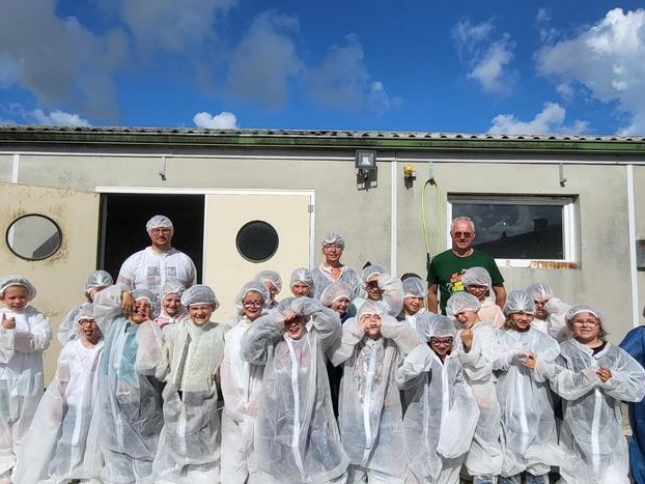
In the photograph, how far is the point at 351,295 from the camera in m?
3.20

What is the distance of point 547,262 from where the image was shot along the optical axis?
528cm

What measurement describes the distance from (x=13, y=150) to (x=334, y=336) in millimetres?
4756

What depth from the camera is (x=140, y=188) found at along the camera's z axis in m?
5.37

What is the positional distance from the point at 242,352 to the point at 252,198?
2858 mm

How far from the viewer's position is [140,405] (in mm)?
2943

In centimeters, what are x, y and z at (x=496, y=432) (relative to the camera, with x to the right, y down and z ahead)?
(110, 121, 292)

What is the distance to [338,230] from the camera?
17.4ft

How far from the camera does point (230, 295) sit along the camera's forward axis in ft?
17.2

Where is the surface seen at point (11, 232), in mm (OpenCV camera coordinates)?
(-3378, -103, 5089)

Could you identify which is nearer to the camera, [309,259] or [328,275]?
[328,275]

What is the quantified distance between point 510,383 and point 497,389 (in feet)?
0.32

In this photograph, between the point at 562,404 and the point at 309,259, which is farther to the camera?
the point at 309,259

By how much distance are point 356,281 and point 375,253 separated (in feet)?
5.92

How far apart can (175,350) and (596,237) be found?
188 inches

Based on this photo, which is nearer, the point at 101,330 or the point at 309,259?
the point at 101,330

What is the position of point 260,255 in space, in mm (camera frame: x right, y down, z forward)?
(-708, 154, 5330)

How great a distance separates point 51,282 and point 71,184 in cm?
113

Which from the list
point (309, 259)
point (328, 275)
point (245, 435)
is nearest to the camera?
point (245, 435)

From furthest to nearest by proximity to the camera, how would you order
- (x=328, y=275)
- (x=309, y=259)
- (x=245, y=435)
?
(x=309, y=259), (x=328, y=275), (x=245, y=435)

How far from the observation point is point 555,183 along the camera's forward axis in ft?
17.5

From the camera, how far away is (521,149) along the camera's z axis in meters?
5.31

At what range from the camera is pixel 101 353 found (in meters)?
3.11
